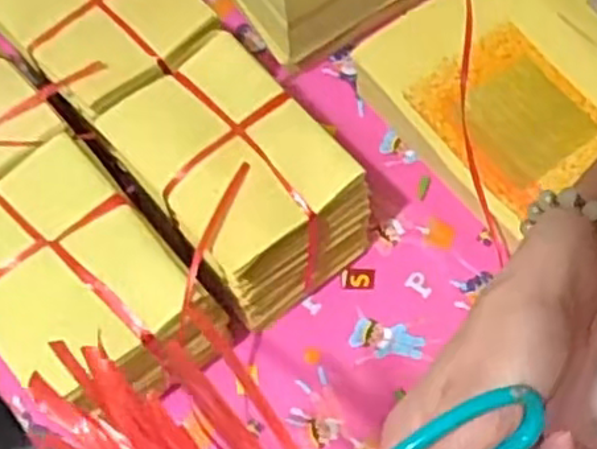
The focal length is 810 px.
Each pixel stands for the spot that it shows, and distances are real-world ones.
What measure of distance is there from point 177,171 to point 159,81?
71 millimetres

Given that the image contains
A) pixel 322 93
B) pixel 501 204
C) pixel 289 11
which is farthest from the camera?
pixel 322 93

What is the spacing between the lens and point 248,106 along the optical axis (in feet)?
2.021

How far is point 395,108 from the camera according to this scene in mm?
691

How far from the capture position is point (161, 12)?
0.646 meters

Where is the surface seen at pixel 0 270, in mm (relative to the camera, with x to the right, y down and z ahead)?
(-188, 31, 570)

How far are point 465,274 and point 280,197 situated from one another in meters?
0.186

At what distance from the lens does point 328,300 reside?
2.203ft

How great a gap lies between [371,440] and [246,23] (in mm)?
397

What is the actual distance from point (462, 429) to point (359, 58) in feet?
1.584

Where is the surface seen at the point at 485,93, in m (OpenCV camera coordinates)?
(0.155, -0.109, 0.663)

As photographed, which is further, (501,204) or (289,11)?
(289,11)

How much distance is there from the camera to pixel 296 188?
1.873ft

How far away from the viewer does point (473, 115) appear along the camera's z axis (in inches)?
25.89

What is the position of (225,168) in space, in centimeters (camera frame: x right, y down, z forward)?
(-4.8, -3.8, 57.7)

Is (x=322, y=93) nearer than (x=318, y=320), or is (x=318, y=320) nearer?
(x=318, y=320)

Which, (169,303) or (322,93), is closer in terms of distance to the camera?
(169,303)

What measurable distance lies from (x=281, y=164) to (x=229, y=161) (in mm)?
36

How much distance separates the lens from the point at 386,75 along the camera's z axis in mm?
683

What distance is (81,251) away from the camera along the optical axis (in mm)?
564

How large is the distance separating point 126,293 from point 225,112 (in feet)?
0.503

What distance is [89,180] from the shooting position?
59.2cm

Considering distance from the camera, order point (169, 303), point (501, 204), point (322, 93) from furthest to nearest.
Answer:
1. point (322, 93)
2. point (501, 204)
3. point (169, 303)
